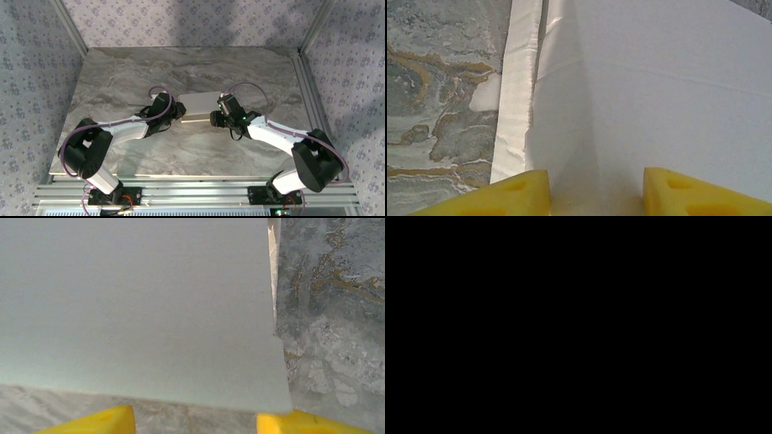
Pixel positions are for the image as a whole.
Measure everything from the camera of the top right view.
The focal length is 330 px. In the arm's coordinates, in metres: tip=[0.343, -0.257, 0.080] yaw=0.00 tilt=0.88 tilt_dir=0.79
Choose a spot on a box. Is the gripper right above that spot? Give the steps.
Box: pixel (669, 96)
Going straight down, the gripper lands at: (593, 186)
Error right in the image ~ 0.040 m
Error up in the image ~ 0.026 m
Image right, in the arm's axes = (cos(yaw), sin(yaw)) = (cos(0.00), sin(0.00)) = (1.000, 0.000)
Image up, in the arm's axes = (-sin(yaw), cos(yaw)) = (0.000, 1.000)
Move = error right * image right + error up * image up = 0.040 * (1.000, 0.000) + 0.026 * (0.000, 1.000) = (0.040, 0.026) m
Goal = tip + move = (0.343, -0.257) + (0.040, 0.026) = (0.383, -0.231) m
Length of the move = sqrt(0.040**2 + 0.026**2) = 0.048 m
Lined up (within 0.02 m)? 0.048 >= 0.02, so no
